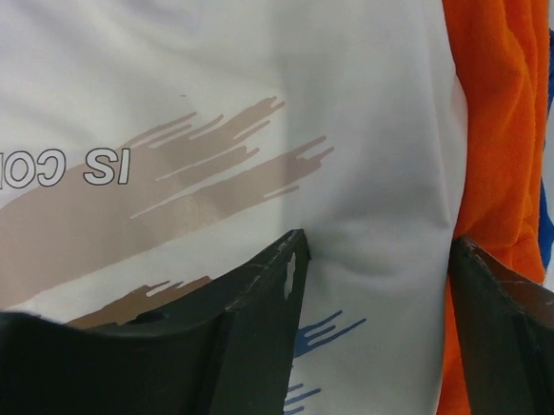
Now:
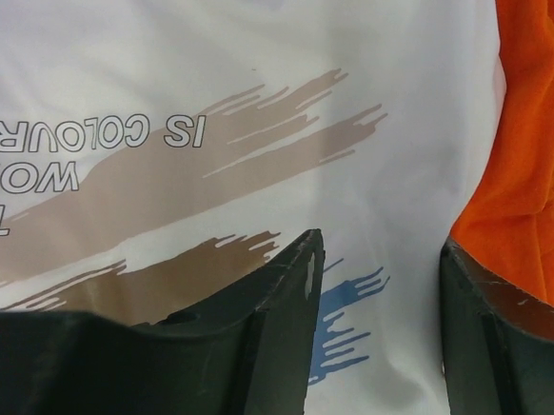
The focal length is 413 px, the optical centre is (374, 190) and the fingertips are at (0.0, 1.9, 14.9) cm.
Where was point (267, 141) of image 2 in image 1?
[202, 176]
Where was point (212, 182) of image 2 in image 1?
[141, 223]
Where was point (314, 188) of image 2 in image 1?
[258, 228]
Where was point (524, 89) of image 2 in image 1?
[487, 112]
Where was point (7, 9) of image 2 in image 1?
out of view
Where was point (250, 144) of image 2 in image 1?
[183, 179]
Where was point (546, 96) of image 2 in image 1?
[513, 119]
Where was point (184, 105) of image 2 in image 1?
[104, 137]
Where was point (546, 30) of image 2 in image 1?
[508, 47]
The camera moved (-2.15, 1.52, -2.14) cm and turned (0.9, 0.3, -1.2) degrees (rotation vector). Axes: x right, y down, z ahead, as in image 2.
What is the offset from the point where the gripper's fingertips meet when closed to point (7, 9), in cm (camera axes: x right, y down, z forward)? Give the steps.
Match in image 1: out of view, so can't triangulate
Estimated depth ~ 15.5 cm
Right of the camera ~ -14.0 cm
Down from the camera ~ -6.9 cm
From the fingertips = (right, down, depth) - fingertips = (-14.0, -6.9, 15.5) - (0.0, 1.9, 14.9) = (-14.0, -8.8, 0.6) cm
Between the fingers? no
